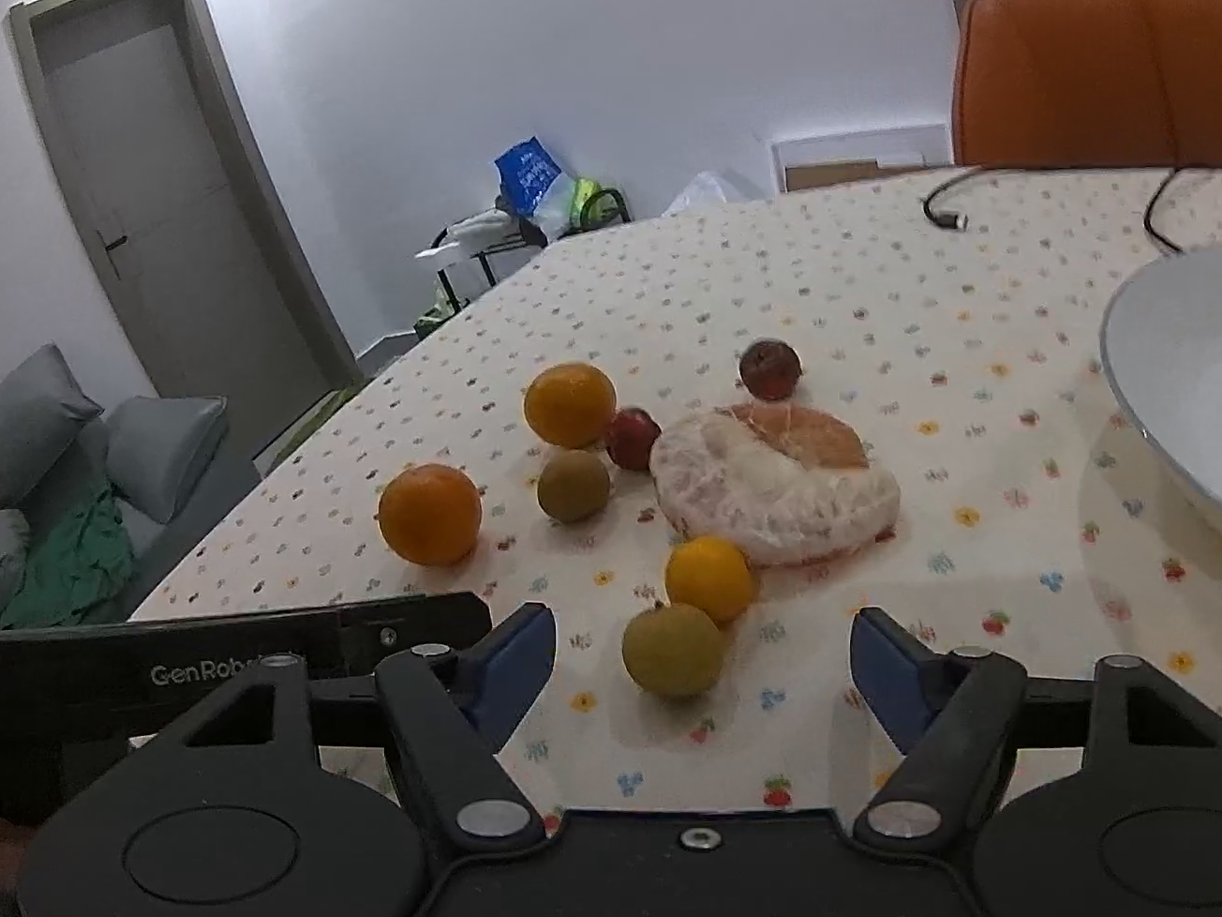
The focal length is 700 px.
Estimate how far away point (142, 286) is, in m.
1.837
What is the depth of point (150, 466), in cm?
127.4
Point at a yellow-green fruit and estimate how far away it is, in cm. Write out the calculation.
Position in the image: (672, 644)
Edges: (622, 651), (724, 651)
Size in the image = 724 - 622 = 102 px
Physical size ≈ 2.7 cm
Depth = focal length × physical size / size in the image = 700 × 2.7 / 102 = 18.5 cm
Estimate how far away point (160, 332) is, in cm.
192.6
